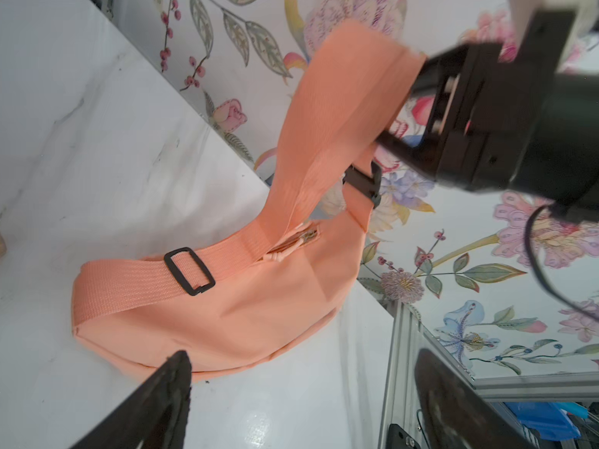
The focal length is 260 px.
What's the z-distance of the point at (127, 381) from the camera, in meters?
0.231 m

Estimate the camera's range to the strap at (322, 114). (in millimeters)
163 mm

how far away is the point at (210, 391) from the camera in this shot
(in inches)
10.5 in

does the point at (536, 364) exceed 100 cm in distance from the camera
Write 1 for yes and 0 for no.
0

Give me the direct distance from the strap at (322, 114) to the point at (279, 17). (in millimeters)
263 mm

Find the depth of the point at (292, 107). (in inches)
6.9 in

